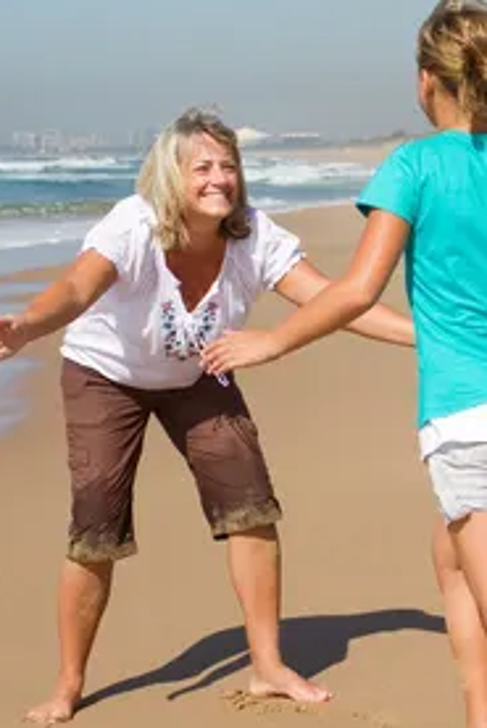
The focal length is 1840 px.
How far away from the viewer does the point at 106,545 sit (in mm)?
5075

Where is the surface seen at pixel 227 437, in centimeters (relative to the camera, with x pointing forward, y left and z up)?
(519, 4, -21)

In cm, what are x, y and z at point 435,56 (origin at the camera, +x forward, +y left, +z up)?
(381, -40, 63)

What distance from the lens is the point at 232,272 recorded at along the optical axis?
5028 mm

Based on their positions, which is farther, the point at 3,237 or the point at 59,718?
the point at 3,237

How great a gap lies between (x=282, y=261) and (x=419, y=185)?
1432 millimetres

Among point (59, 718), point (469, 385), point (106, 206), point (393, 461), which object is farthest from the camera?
point (106, 206)

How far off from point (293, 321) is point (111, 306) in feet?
4.33

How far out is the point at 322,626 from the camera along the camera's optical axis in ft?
19.1

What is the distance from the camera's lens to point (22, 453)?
919cm

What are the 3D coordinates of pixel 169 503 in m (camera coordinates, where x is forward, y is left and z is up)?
(7.73, 0.31, -0.58)

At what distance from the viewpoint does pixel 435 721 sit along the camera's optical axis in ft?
15.6

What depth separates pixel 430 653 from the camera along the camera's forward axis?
5397 millimetres

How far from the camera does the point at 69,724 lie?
490cm

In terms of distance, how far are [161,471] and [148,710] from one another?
3482mm

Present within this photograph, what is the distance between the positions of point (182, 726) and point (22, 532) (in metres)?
2.56

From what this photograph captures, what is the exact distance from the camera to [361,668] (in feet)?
17.4

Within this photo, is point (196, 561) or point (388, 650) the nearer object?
point (388, 650)

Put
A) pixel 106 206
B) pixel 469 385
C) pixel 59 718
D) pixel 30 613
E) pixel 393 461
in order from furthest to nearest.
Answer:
pixel 106 206 > pixel 393 461 > pixel 30 613 > pixel 59 718 > pixel 469 385

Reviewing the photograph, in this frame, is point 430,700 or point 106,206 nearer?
point 430,700

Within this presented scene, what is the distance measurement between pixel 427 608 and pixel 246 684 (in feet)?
2.98

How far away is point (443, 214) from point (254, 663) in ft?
6.17

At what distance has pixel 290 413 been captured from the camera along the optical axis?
10.2 meters
